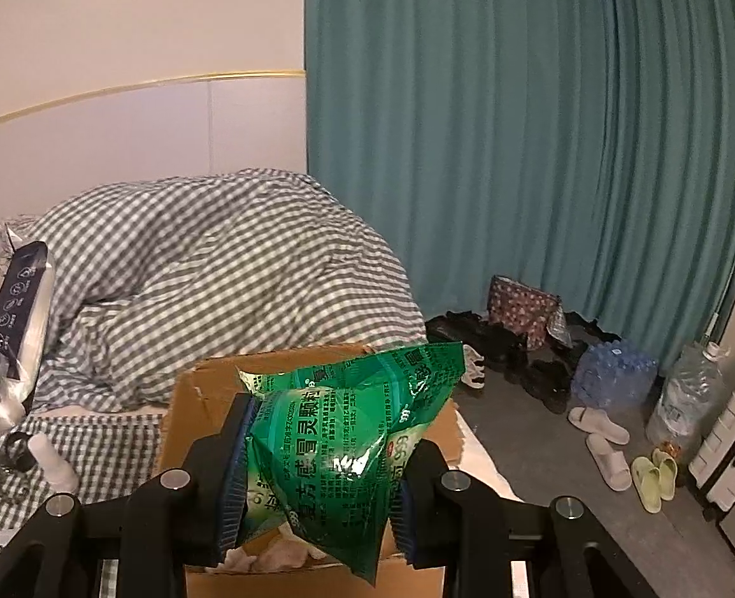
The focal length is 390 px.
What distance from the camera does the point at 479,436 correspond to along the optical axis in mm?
1332

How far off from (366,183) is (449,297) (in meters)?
0.724

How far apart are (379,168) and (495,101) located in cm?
61.9

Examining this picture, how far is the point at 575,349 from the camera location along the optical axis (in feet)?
5.890

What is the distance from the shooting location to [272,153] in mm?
1272

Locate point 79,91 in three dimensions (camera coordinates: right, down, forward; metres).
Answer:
(-0.965, -0.736, 0.946)

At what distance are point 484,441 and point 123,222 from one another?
1286 millimetres

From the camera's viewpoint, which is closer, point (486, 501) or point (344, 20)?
point (486, 501)

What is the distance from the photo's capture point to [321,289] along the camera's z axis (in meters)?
0.595

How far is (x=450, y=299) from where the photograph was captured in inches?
74.97

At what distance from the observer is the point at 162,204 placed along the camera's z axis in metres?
0.529

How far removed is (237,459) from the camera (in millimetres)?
84

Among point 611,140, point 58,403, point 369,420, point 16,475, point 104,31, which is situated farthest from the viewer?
point 611,140

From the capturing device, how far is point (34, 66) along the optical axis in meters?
0.827

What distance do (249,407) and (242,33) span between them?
4.529 feet

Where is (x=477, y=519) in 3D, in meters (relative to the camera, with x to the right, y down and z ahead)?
(0.023, 0.043, 0.067)

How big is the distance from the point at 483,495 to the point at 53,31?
1.649 meters

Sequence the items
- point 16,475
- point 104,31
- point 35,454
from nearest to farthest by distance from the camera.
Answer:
point 35,454 < point 16,475 < point 104,31

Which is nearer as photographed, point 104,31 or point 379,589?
point 379,589

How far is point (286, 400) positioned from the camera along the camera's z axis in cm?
10.2

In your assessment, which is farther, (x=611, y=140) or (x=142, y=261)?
(x=611, y=140)

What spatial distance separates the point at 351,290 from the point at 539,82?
1546 mm

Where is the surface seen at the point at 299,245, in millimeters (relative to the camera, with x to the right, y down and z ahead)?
(-107, -84, 608)
